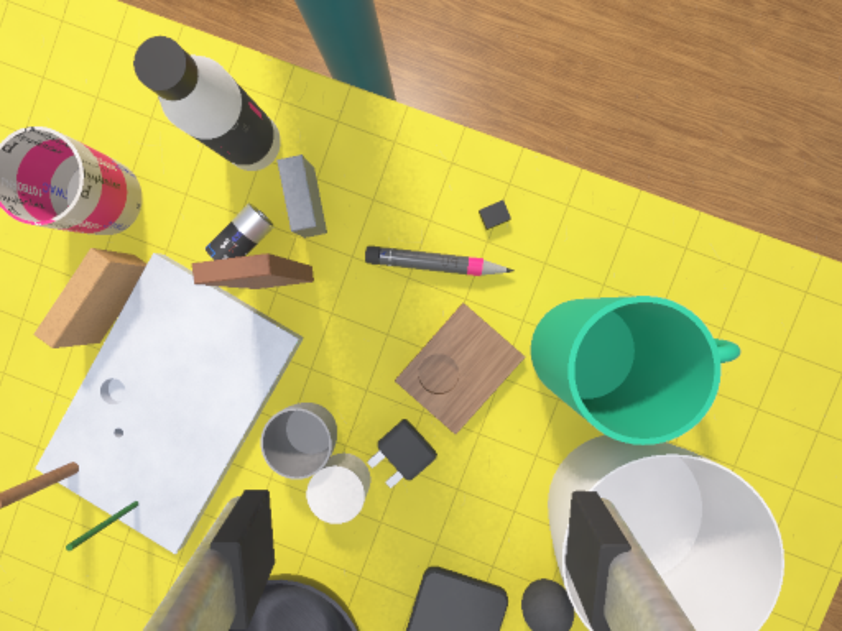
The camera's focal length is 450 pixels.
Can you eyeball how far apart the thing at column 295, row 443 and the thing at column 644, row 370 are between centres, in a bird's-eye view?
23.2 cm
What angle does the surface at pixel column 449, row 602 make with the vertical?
90 deg
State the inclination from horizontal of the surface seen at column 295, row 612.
0 deg
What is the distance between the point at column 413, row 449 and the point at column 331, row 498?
7.3 cm
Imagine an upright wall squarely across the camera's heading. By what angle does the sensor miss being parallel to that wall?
87 deg
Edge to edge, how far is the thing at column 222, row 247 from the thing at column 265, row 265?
1.1 cm
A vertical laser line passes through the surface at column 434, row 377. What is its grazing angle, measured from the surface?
90 deg
